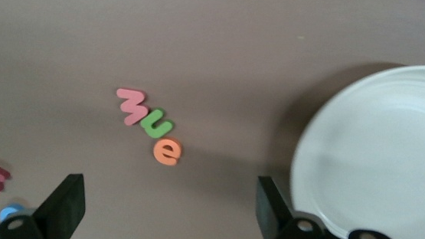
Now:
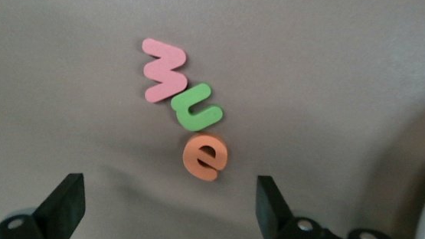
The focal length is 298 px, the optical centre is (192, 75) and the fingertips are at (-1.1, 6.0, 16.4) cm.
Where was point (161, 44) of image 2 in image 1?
[128, 91]
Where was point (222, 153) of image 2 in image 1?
[177, 148]
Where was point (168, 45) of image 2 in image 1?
[132, 91]
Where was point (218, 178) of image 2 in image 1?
[177, 163]
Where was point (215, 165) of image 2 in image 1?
[174, 155]
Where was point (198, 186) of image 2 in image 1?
[166, 169]
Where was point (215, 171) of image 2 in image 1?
[175, 159]
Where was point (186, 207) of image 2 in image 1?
[162, 182]
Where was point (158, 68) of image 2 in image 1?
[129, 105]
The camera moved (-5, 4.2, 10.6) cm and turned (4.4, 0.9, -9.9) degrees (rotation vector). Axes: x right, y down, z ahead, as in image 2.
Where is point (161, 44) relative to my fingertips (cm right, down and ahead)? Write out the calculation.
In image 1: (128, 91)
Lens distortion: small
With the camera's turn undone = (128, 91) rotated by (-4.4, -0.9, 9.9) degrees = (119, 102)
Disparity in y = 102 − 44 = 58 px
Pixels from centre = 102 − 75 = 27 px
Depth = (focal length × move down − pixels from centre × move ahead) / disparity = (298 × 4.2 − 27 × 10.6) / 58 = (1251.6 − 286.2) / 58 = 965.4 / 58 = 16.6 cm
Right of the camera = (x − centre x) × depth / focal length = (161 − 192) × 16.6 / 298 = -1.7 cm
Down from the camera = (y − centre y) × depth / focal length = (44 − 75) × 16.6 / 298 = -1.7 cm
From the fingertips = (right, down, depth) − fingertips = (-1.7, -1.7, 16.6) − (-1.1, 6.0, 16.4) = (-0.6, -7.7, 0.2) cm
Between the fingers? no
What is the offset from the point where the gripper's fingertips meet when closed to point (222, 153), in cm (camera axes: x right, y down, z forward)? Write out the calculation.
In image 1: (177, 148)
Lens distortion: small
With the camera's turn undone = (177, 148) rotated by (-4.4, -0.9, 9.9) degrees = (157, 169)
Disparity in x = 157 − 222 = -65 px
Pixels from centre = 157 − 192 = -35 px
Depth = (focal length × move right − pixels from centre × move ahead) / disparity = (298 × (-5) − (-35) × 10.6) / (-65) = (-1490 − (-371)) / (-65) = -1119 / (-65) = 17.2 cm
Right of the camera = (x − centre x) × depth / focal length = (222 − 192) × 17.2 / 298 = 1.7 cm
Down from the camera = (y − centre y) × depth / focal length = (153 − 75) × 17.2 / 298 = 4.5 cm
From the fingertips = (right, down, depth) − fingertips = (1.7, 4.5, 17.2) − (-1.1, 6.0, 16.4) = (2.8, -1.5, 0.8) cm
Between the fingers? maybe
